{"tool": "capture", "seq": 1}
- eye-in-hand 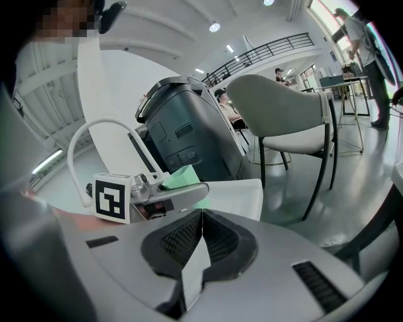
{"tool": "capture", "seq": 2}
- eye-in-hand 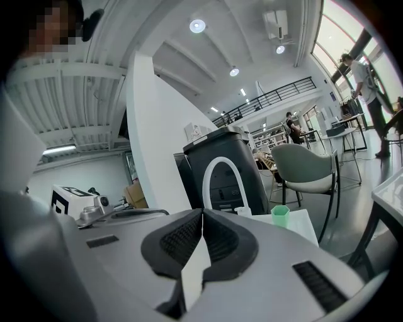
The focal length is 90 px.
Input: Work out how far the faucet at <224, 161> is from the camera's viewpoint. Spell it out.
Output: Two hundred seventy-six millimetres
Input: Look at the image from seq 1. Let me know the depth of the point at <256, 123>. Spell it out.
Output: Three hundred seventy-four millimetres
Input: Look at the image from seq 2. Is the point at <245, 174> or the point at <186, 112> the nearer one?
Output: The point at <245, 174>
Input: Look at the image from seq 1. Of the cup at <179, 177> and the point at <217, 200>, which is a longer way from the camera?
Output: The point at <217, 200>
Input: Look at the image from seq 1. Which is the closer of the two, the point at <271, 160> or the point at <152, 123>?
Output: The point at <152, 123>
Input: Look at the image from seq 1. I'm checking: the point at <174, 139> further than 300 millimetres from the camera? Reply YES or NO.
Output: YES
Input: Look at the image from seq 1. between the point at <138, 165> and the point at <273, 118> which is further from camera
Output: The point at <138, 165>
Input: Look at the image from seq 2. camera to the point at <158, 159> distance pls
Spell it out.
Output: Five hundred ninety-three millimetres
